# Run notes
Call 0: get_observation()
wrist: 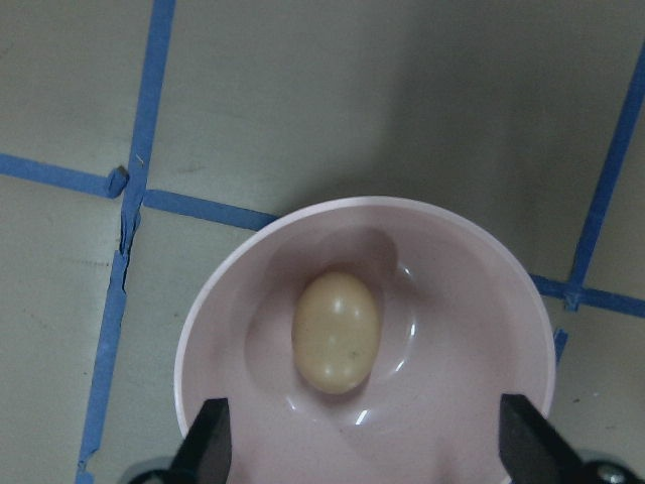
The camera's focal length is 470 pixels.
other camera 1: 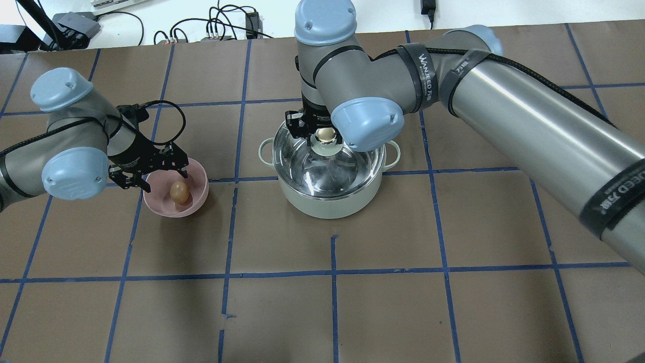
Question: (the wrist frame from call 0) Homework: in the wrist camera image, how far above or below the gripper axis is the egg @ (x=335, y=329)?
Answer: Up by 1.6 cm

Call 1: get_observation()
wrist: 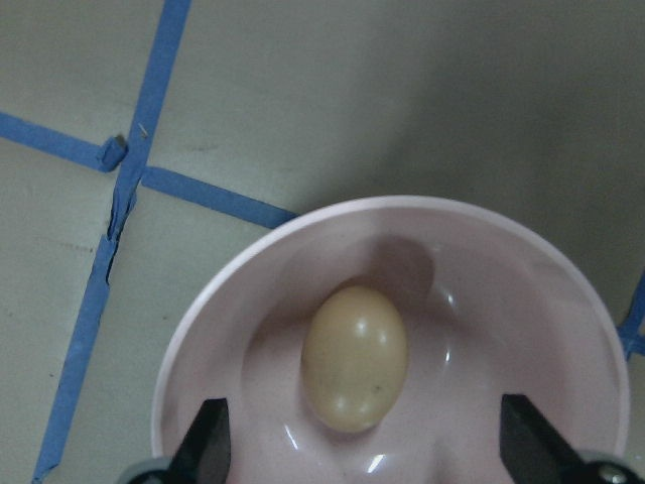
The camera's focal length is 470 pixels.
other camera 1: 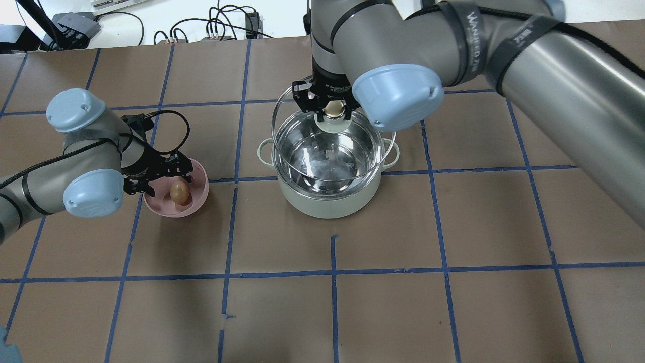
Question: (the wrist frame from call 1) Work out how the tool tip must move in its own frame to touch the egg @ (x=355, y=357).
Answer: Left by 0.1 cm, up by 1.5 cm, forward by 1.1 cm

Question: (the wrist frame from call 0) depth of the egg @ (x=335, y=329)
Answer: About 20.1 cm

